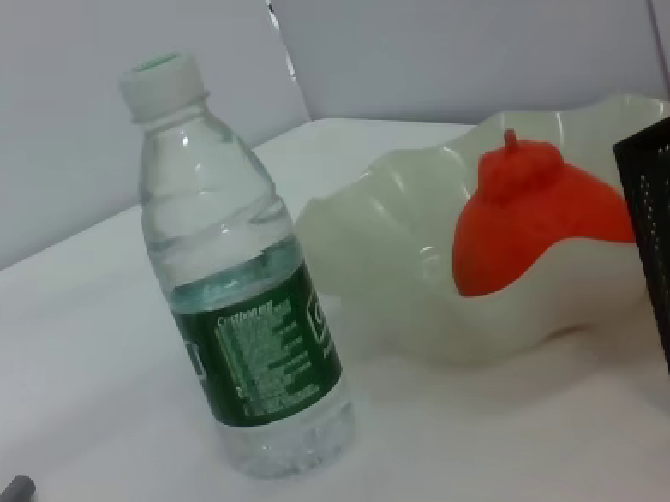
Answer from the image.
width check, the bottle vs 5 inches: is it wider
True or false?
false

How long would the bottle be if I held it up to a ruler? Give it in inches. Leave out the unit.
6.9

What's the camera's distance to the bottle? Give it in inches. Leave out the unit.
15.7

